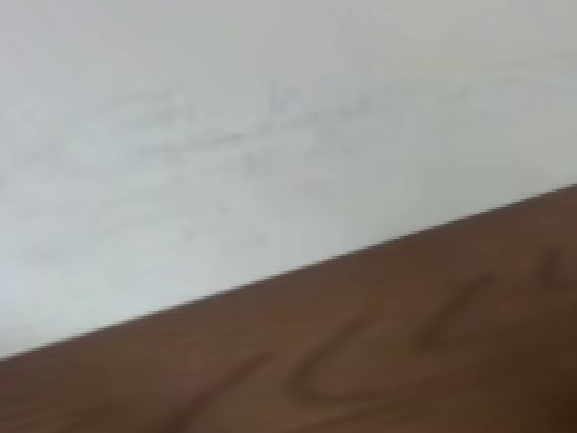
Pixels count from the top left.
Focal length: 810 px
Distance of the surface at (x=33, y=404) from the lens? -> 55.7 centimetres.
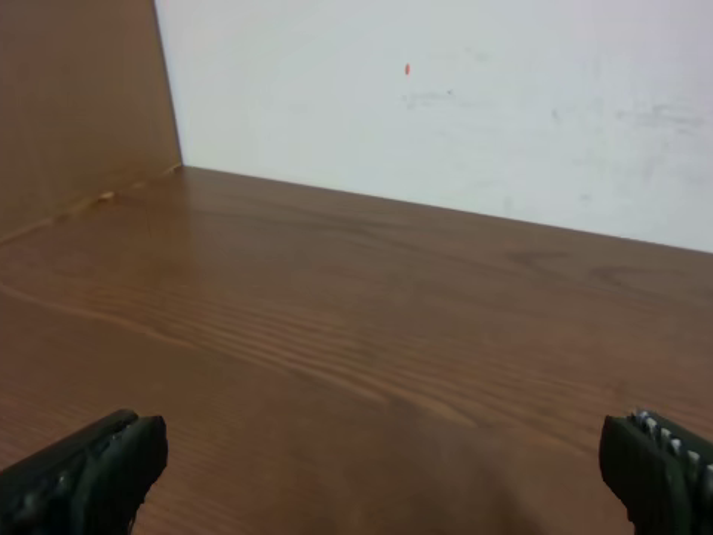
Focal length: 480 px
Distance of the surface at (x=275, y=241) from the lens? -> 54.9 centimetres.
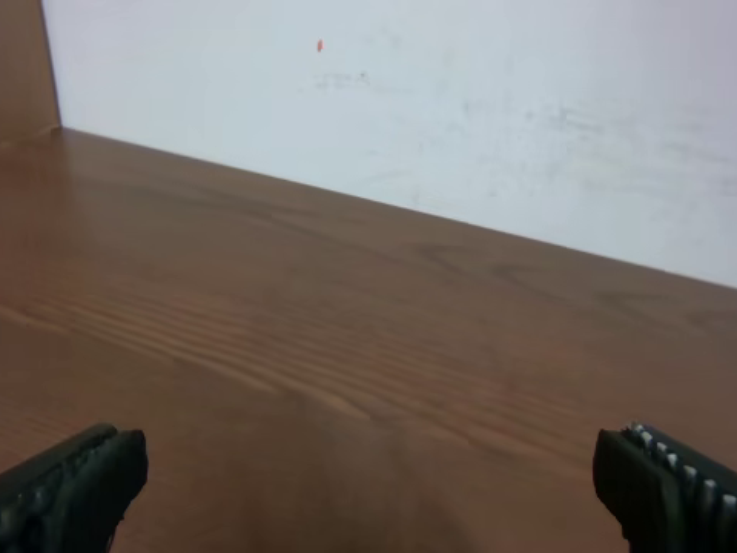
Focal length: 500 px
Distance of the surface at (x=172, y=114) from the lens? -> 64.1 centimetres.
